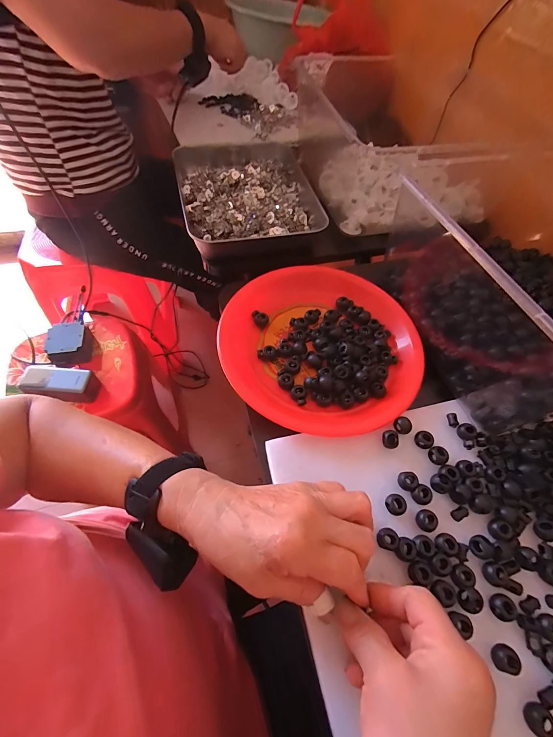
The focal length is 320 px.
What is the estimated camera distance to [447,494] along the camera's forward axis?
29.1 cm

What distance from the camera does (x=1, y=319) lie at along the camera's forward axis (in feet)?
5.176

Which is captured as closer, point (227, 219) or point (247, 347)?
point (247, 347)

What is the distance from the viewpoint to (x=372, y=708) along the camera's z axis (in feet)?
0.536

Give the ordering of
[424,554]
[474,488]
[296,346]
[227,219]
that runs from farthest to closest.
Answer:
[227,219] > [296,346] > [474,488] > [424,554]

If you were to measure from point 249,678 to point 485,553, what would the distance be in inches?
12.02

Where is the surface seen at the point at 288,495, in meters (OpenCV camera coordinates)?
(0.009, 0.097, 0.240)

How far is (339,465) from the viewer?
0.312 meters

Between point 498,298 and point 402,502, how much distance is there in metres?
0.277

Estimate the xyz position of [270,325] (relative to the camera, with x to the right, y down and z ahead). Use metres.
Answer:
(-0.007, -0.055, 0.397)

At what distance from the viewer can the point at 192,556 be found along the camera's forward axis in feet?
0.900

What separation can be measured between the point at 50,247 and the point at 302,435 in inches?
32.96

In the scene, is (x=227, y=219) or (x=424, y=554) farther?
(x=227, y=219)

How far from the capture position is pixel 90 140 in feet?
2.076

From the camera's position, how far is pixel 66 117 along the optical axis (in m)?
0.585

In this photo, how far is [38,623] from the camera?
7.19 inches

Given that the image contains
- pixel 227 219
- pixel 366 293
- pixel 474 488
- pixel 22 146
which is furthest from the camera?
pixel 22 146

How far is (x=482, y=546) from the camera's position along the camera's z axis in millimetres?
264

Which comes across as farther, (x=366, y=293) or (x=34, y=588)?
(x=366, y=293)

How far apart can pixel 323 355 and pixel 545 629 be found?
287 millimetres

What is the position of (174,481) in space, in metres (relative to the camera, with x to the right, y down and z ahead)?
(-0.082, 0.091, 0.254)

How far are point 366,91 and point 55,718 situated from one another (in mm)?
982

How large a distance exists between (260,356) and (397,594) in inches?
9.67
